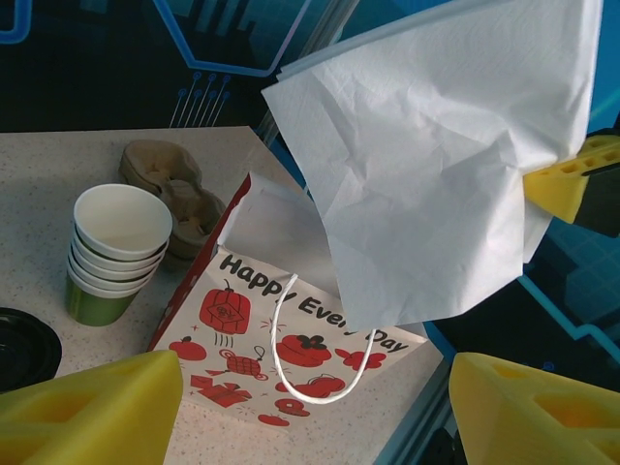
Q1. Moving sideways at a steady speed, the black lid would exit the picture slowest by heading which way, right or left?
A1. right

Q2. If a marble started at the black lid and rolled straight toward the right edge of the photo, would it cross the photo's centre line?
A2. yes

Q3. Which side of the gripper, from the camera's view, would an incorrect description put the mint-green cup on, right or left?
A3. right

